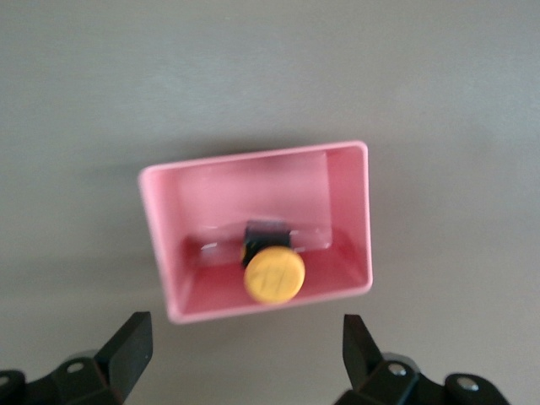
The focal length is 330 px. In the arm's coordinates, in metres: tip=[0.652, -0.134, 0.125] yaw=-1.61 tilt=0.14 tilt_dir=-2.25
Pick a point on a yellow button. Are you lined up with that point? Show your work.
Yellow button: pixel (274, 274)
Spot straight below the gripper: (245, 278)
Offset right in the image ~ 0.019 m
Offset up in the image ~ 0.004 m
Image right, in the arm's axes = (cos(yaw), sin(yaw)) = (cos(-1.61), sin(-1.61)) = (-0.039, -0.999)
Image up, in the arm's axes = (-sin(yaw), cos(yaw)) = (0.999, -0.039)
Move = offset right * image right + offset up * image up = 0.019 * (-0.039, -0.999) + 0.004 * (0.999, -0.039) = (0.003, -0.019) m
Goal = tip + move = (0.652, -0.134) + (0.003, -0.019) = (0.655, -0.153) m
Distance to move = sqrt(0.003**2 + (-0.019)**2) = 0.019 m
Lined up (within 0.02 m)? 0.019 < 0.02, so yes
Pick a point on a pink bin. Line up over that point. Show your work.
Pink bin: pixel (201, 202)
Spot straight below the gripper: (245, 278)
Offset right in the image ~ -0.033 m
Offset up in the image ~ 0.039 m
Image right, in the arm's axes = (cos(yaw), sin(yaw)) = (cos(-1.61), sin(-1.61)) = (-0.039, -0.999)
Image up, in the arm's axes = (-sin(yaw), cos(yaw)) = (0.999, -0.039)
Move = offset right * image right + offset up * image up = -0.033 * (-0.039, -0.999) + 0.039 * (0.999, -0.039) = (0.040, 0.031) m
Goal = tip + move = (0.652, -0.134) + (0.040, 0.031) = (0.692, -0.103) m
Distance to move = sqrt(0.040**2 + 0.031**2) = 0.051 m
Lined up before the move (within 0.02 m)? 0.051 >= 0.02, so no
